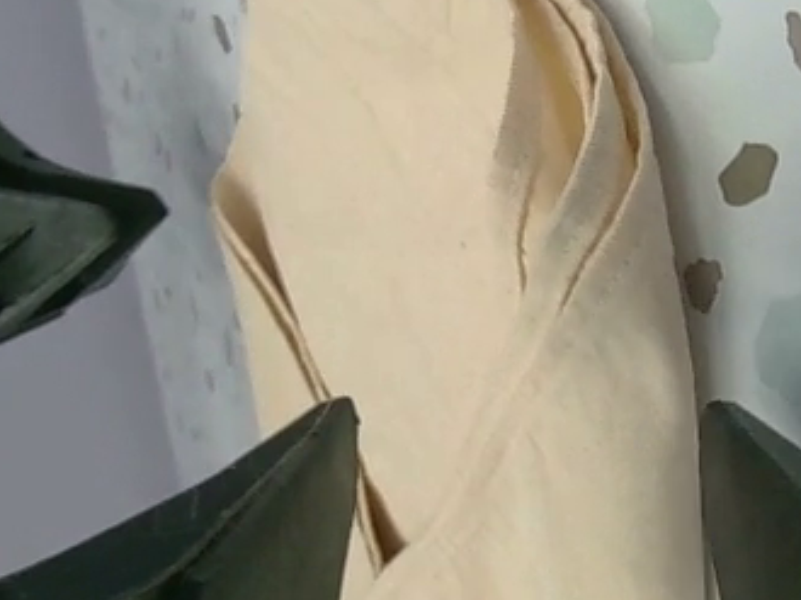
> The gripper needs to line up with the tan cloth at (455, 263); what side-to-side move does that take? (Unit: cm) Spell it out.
Left: two centimetres
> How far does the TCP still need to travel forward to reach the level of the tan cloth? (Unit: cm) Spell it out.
Eight centimetres
